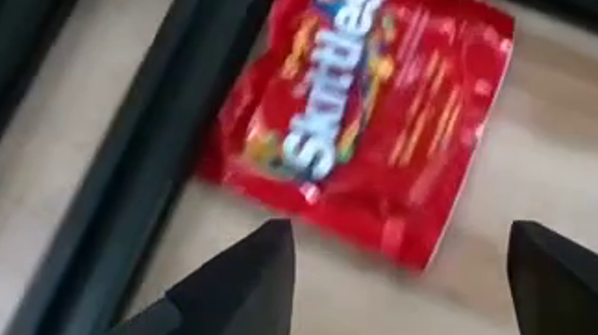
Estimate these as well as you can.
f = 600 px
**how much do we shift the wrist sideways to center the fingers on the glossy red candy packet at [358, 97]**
0.009 m left

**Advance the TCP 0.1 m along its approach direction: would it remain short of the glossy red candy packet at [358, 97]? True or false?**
false

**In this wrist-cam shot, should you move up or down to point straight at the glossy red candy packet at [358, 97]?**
up

